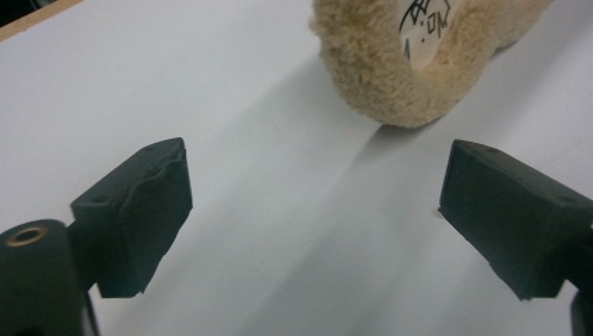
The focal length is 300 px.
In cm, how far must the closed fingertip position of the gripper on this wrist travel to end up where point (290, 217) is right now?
5.2

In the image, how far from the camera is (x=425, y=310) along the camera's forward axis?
11.9 centimetres

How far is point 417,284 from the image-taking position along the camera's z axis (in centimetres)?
12.5

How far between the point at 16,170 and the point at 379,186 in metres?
0.226

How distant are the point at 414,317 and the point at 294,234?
6.0cm

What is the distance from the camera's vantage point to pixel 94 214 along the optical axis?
0.208 ft

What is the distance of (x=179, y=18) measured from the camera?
286mm

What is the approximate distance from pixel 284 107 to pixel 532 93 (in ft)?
0.485

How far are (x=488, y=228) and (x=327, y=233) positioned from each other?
0.245 feet

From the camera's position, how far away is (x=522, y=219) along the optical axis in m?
0.070

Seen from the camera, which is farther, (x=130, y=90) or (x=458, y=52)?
(x=130, y=90)

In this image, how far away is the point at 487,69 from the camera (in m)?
0.194

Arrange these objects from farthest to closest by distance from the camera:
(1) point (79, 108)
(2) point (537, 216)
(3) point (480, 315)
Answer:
1. (1) point (79, 108)
2. (3) point (480, 315)
3. (2) point (537, 216)

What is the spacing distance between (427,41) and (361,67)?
6.4 cm

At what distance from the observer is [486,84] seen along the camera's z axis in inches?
7.33

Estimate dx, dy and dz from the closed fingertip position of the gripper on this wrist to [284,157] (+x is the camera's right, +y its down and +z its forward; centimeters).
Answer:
(-1.2, -0.1, 6.5)

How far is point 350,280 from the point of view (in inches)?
5.09

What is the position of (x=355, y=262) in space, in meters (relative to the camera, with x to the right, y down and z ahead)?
(0.026, 0.041, 0.133)

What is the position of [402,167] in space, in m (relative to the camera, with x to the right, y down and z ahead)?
(0.055, -0.001, 0.159)

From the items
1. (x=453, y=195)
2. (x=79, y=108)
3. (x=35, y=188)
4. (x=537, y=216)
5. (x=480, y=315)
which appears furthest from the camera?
(x=79, y=108)

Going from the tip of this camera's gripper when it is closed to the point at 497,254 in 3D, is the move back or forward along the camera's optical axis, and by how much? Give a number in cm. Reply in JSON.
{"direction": "back", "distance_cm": 3.1}

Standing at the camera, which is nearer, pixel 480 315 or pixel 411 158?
pixel 480 315

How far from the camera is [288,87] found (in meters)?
0.207

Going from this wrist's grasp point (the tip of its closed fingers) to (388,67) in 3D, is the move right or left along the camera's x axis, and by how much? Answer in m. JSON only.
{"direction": "right", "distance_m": 0.032}

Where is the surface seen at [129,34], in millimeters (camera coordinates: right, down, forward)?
(-156, -125, 281)

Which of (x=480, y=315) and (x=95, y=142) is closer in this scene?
(x=480, y=315)
